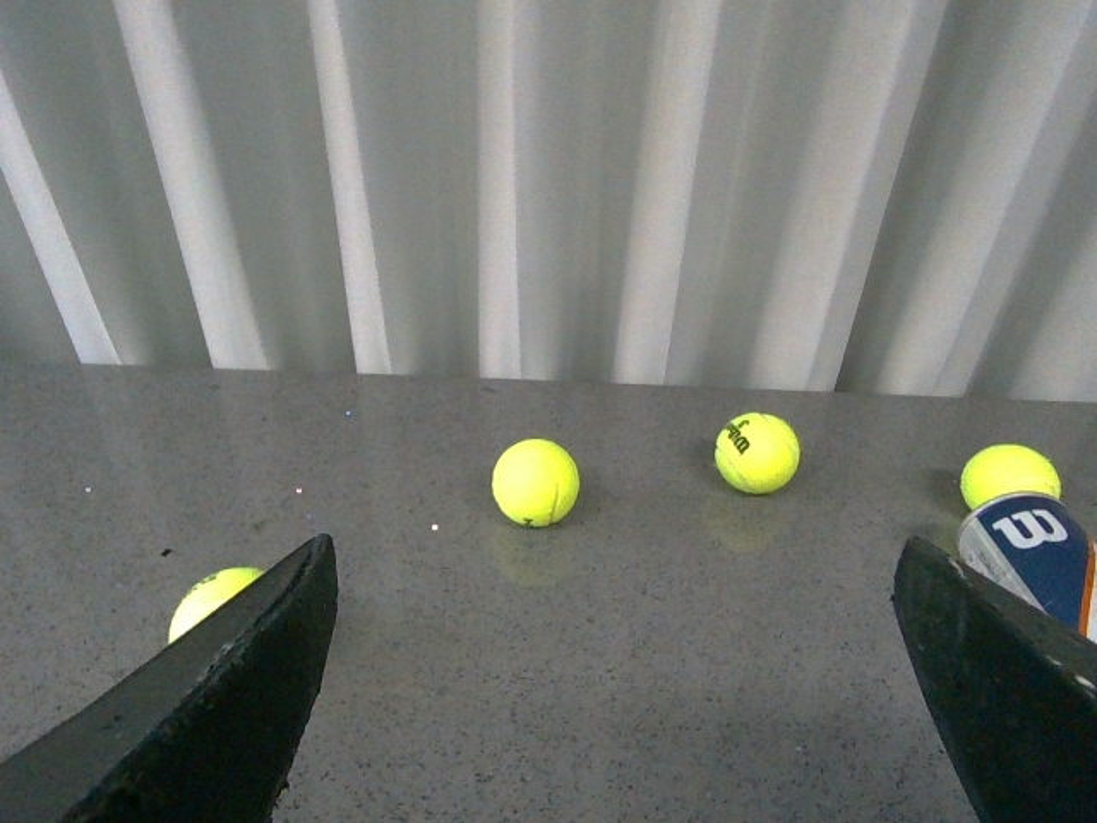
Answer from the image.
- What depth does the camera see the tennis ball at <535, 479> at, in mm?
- Depth: 507mm.
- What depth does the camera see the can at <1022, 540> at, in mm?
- Depth: 410mm.
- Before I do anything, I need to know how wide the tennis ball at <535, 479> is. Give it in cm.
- Around 6.5cm across.
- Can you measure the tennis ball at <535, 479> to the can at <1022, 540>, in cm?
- 31.3cm or so.
